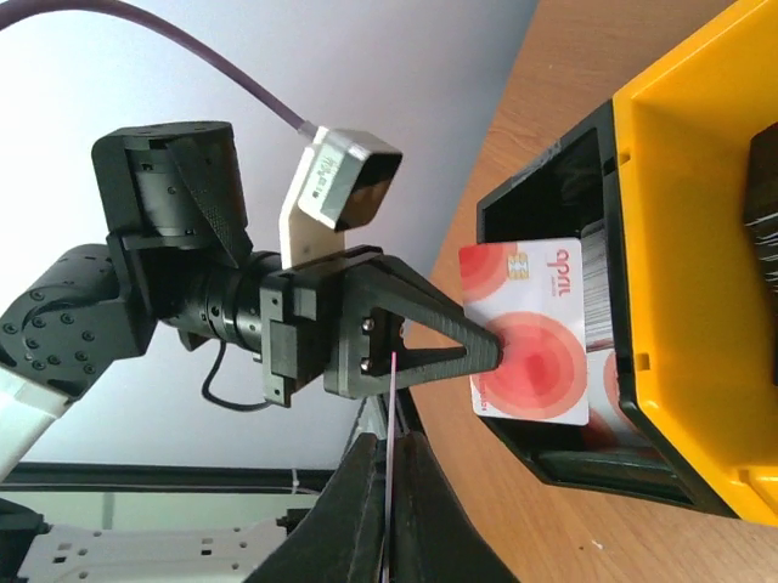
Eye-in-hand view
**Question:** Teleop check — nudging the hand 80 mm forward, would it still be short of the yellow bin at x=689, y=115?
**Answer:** Yep

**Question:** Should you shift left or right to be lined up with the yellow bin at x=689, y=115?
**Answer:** The yellow bin at x=689, y=115? right.

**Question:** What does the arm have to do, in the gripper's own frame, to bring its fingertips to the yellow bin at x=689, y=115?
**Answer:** Shift 128 mm right, 45 mm up and 149 mm forward.

